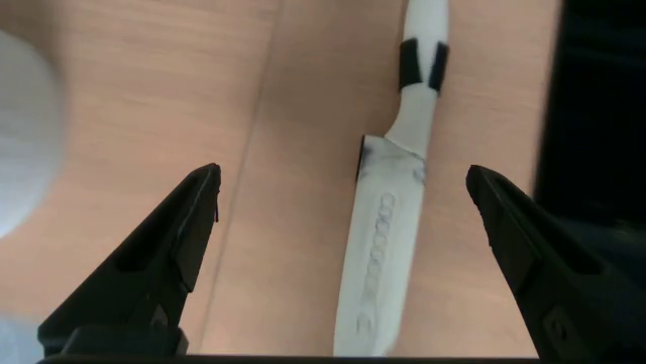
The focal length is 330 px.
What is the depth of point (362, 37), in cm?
25.6
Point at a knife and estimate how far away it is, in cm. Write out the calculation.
Position in the image: (391, 173)
Edge pixels: (357, 172), (424, 183)
Apparent size = √((424 − 357)² + (183 − 172)²) = 68 px
Physical size ≈ 4.6 cm
Depth = focal length × physical size ÷ apparent size = 330 × 4.6 ÷ 68 = 22.3 cm
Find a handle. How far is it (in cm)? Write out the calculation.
Position in the image: (425, 49)
Edge pixels: (400, 73), (443, 80)
Apparent size = √((443 − 400)² + (80 − 73)²) = 44 px
Physical size ≈ 3.1 cm
Depth = focal length × physical size ÷ apparent size = 330 × 3.1 ÷ 44 = 23.2 cm
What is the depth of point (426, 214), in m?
0.237
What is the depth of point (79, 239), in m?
0.234
